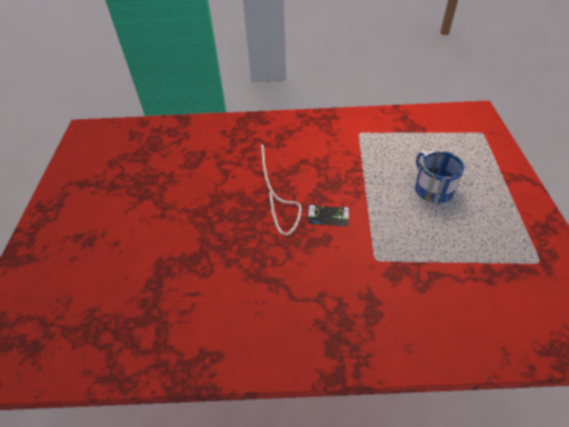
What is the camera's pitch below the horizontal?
Around 49°.
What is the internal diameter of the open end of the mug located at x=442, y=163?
Around 8.0 cm.
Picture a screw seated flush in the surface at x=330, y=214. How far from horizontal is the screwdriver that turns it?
Around 90°.
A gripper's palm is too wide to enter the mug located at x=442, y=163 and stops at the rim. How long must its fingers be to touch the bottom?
Around 7.4 cm.
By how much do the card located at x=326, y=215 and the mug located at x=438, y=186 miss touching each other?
Around 16.3 cm.
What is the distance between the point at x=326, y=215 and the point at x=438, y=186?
Around 24.4 cm.
